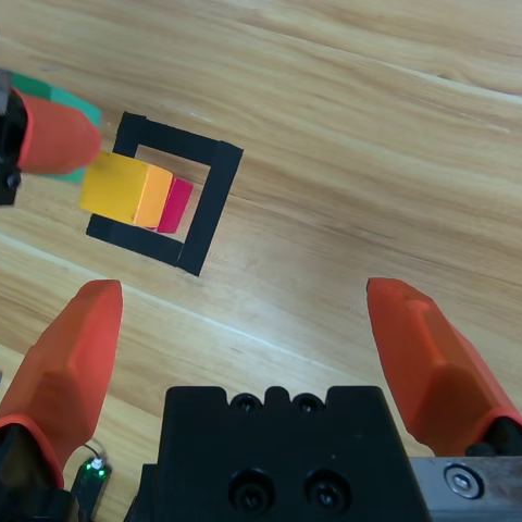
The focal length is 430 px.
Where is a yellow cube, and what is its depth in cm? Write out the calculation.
Position in the image: (125, 189)
Opposite edges: (116, 220), (134, 159)
Span in the image = √((134 - 116)² + (220 - 159)²) = 64 px
Real span ≈ 3.8 cm
Distance = focal length × real span / span in the image = 430 × 3.8 / 64 = 25.5 cm
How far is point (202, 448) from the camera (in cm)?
7.3
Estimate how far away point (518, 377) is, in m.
0.289
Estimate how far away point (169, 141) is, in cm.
33.2
